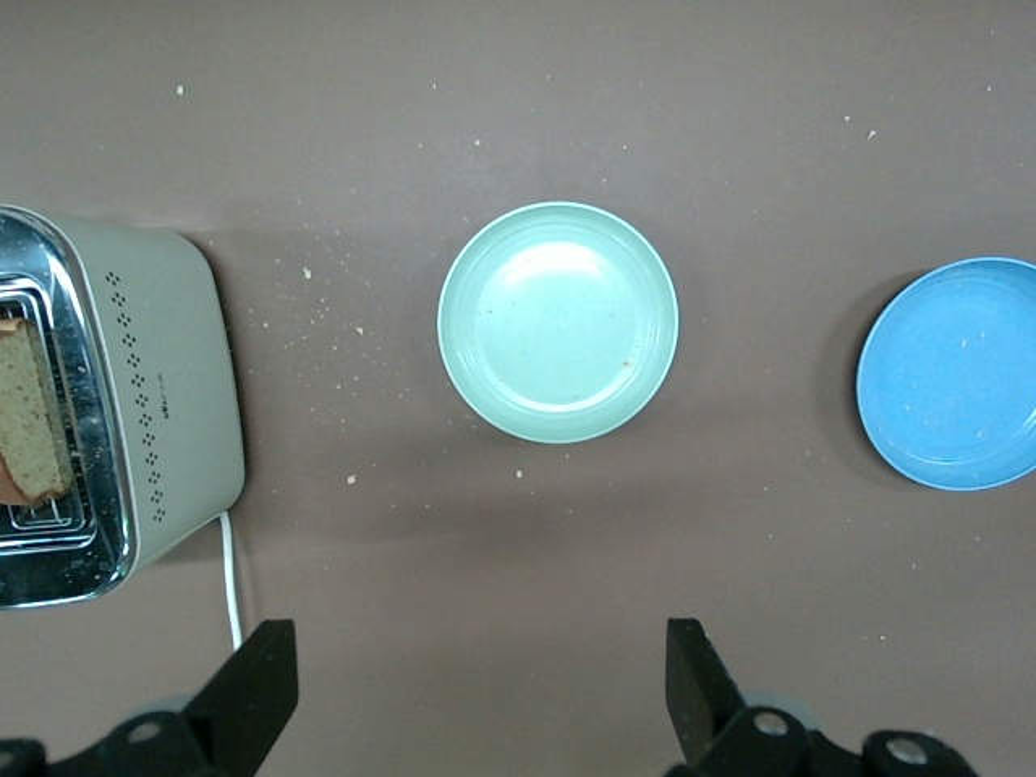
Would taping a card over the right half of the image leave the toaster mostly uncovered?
yes
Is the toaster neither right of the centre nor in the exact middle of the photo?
yes
